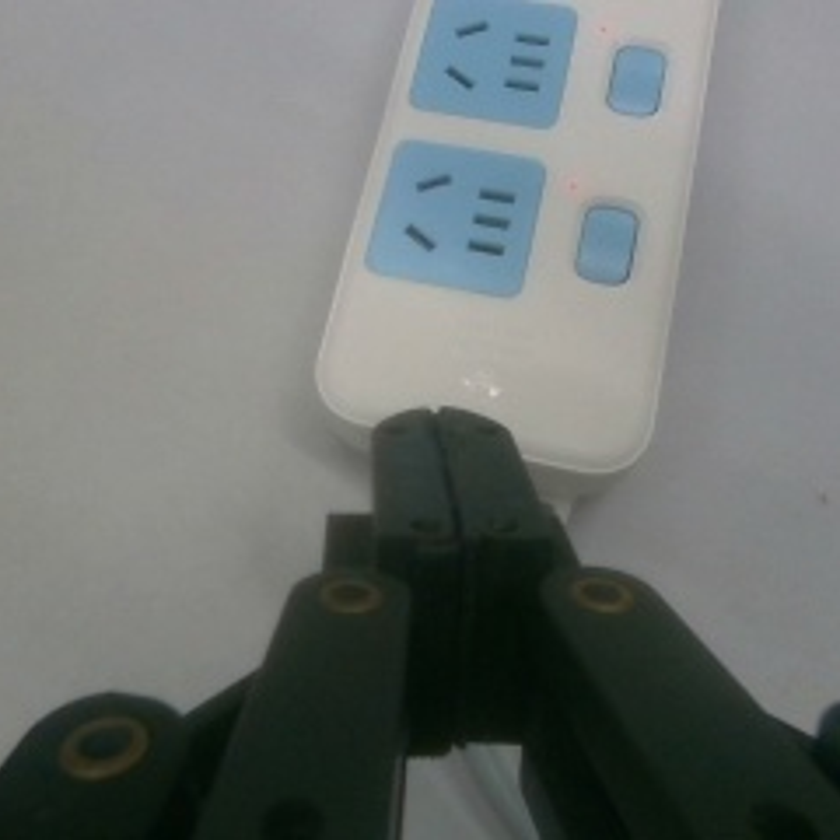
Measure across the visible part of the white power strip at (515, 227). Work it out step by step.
Actual span ≈ 6.9 cm
Opposite edges: (361, 200), (678, 256)
Span in pixels = √((678 − 361)² + (256 − 200)²) = 322 px
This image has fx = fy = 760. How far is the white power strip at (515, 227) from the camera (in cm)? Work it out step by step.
Depth = focal length × actual span / span in pixels = 760 × 6.9 / 322 = 16.3 cm
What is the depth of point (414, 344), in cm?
15.8
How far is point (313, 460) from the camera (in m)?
0.183
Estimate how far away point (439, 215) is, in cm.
16.5
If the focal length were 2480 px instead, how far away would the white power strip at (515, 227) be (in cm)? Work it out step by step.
Depth = focal length × actual span / span in pixels = 2480 × 6.9 / 322 = 53.1 cm
